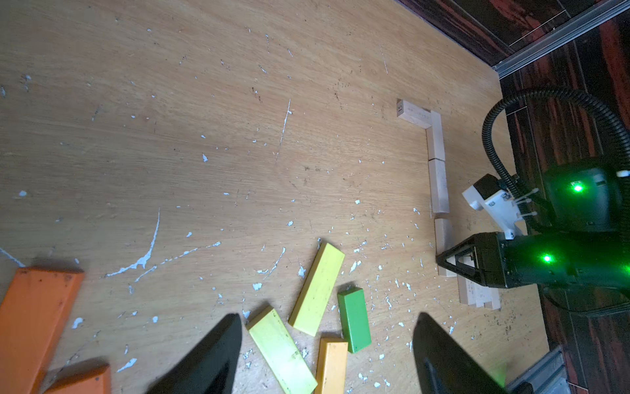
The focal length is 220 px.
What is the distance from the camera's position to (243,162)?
0.24m

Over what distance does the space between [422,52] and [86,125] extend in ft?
1.78

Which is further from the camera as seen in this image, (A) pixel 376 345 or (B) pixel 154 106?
(A) pixel 376 345

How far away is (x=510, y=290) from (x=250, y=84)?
630mm

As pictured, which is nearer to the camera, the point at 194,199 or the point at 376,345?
the point at 194,199

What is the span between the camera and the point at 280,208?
250 mm

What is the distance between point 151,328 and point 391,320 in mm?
271

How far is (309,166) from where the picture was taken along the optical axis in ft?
0.91

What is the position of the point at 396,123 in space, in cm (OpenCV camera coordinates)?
(12.9, -12.1, 37.9)

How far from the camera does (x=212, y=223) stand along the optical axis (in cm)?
21.3

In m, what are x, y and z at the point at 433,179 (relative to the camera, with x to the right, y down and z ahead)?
(0.199, -0.032, 0.393)

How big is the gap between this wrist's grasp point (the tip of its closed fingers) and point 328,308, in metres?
0.18

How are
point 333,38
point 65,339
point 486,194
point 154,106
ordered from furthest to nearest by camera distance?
point 333,38 > point 486,194 > point 154,106 > point 65,339

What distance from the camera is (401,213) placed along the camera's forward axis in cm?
34.8

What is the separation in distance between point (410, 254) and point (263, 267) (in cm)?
23.0

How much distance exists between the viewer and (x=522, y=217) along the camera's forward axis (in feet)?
0.95

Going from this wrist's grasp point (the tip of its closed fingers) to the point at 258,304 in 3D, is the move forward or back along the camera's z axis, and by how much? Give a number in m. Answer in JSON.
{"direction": "forward", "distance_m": 0.128}

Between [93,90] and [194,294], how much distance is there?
0.18m

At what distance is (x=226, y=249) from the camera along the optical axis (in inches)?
8.50

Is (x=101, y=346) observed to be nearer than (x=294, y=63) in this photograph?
Yes

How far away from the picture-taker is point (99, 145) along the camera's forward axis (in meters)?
0.18

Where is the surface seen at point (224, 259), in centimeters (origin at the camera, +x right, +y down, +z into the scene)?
(-9.4, 5.5, 21.4)

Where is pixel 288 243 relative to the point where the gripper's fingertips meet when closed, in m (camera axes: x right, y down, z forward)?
(-0.038, -0.004, 0.153)

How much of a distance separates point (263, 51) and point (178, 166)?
0.17 metres

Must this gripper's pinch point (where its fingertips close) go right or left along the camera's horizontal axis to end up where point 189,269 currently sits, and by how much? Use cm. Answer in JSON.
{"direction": "left", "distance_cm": 11.9}

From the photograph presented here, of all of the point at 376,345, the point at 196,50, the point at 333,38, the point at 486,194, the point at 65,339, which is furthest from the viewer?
the point at 333,38

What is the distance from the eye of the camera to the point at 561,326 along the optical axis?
1.818 feet
